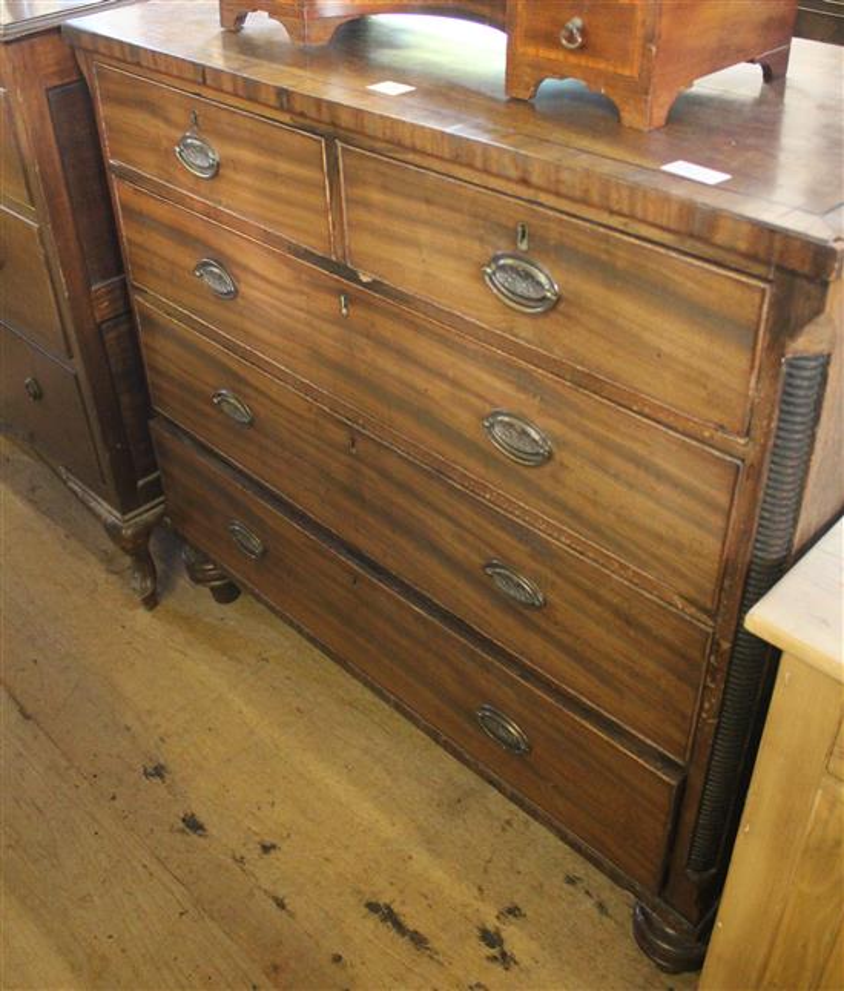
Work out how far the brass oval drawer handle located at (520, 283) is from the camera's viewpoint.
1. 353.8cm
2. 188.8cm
2. 188.8cm
